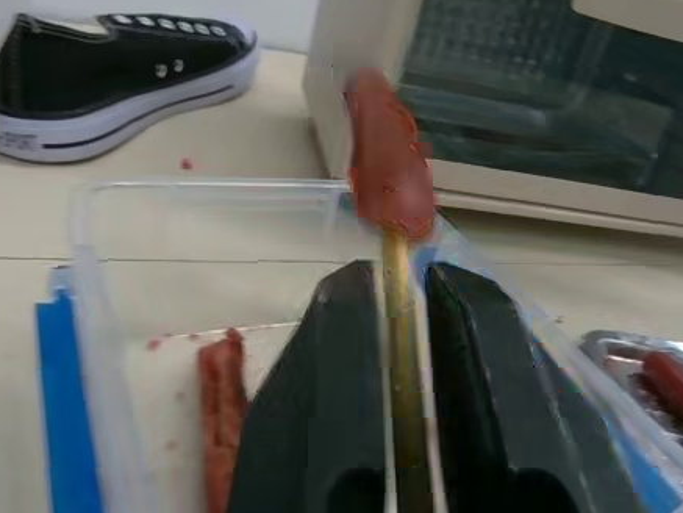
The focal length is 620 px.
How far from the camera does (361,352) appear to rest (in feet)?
0.23

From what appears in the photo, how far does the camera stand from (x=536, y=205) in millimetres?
365

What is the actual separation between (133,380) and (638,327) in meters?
0.26

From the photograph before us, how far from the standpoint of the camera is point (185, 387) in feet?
0.72

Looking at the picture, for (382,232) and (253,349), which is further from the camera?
(253,349)

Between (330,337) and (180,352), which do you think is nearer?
(330,337)

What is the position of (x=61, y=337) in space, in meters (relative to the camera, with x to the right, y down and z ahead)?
(-0.097, 0.028, 0.215)

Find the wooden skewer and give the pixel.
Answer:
[397, 385]

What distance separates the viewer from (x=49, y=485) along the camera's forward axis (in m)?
0.17

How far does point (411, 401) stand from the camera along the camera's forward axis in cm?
7.7

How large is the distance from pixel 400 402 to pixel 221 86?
17.23 inches

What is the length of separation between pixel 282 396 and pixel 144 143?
0.36 meters

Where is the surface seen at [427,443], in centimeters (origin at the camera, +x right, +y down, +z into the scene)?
(1.0, 2.2, 7.4)

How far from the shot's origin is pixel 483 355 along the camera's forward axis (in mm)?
69

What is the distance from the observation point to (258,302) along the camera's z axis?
0.27 m

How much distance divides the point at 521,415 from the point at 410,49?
0.32 meters

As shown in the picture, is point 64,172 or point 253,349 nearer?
point 253,349

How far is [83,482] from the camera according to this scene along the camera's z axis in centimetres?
17.0
